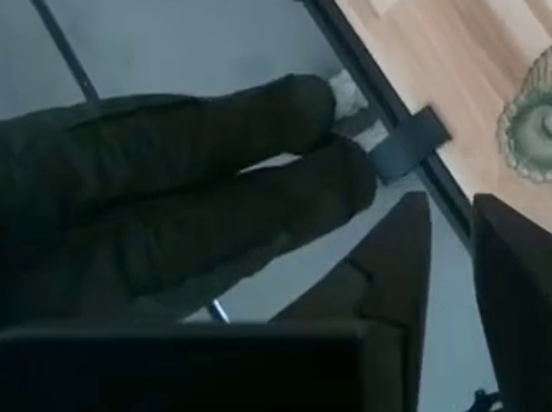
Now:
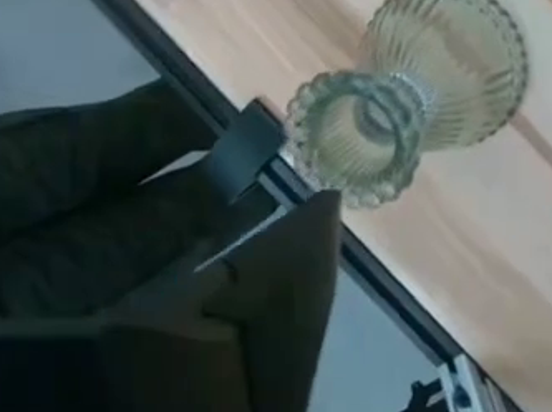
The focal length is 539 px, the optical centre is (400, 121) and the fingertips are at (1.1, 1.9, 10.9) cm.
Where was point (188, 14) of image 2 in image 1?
[386, 33]
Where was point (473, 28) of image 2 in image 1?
out of view
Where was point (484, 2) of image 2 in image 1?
out of view
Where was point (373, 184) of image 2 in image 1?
out of view
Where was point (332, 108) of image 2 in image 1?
[534, 112]
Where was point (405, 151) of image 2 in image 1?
out of view
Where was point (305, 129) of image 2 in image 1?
[510, 124]
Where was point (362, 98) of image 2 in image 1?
out of view
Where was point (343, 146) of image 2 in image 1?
[530, 141]
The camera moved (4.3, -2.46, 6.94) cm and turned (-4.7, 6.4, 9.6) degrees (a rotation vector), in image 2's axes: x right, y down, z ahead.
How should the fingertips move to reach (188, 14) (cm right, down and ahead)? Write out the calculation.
Match in image 1: (386, 33)
Lens distortion: small
Without the rotation = (386, 33) rotated by (4.7, -6.4, -9.6) degrees = (306, -5)
Disparity in x = 306 - 188 = 118 px
Pixels from centre = 306 - 400 = -94 px
Depth = (focal length * move right - pixels from centre * move ahead) / disparity = (539 * 4.3 - (-94) * 6.94) / 118 = (2317.7 - (-652.36)) / 118 = 2970.06 / 118 = 25.2 cm
Right of the camera = (x - centre x) * depth / focal length = (188 - 400) * 25.2 / 539 = -9.9 cm
Down from the camera = (y - centre y) * depth / focal length = (14 - 121) * 25.2 / 539 = -5.0 cm
Offset = (right, down, depth) - fingertips = (-9.9, -5.0, 25.2) - (1.1, 1.9, 10.9) = (-11.0, -6.9, 14.3) cm
Between the fingers? no
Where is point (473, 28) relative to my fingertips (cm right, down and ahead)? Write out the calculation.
Match in image 1: out of view, so can't triangulate
Depth: about 20.0 cm
Right of the camera = (x - centre x) * depth / focal length = (473 - 400) * 20.0 / 539 = 2.7 cm
Down from the camera = (y - centre y) * depth / focal length = (28 - 121) * 20.0 / 539 = -3.5 cm
Offset = (right, down, depth) - fingertips = (2.7, -3.5, 20.0) - (1.1, 1.9, 10.9) = (1.6, -5.4, 9.1) cm
Between the fingers? no
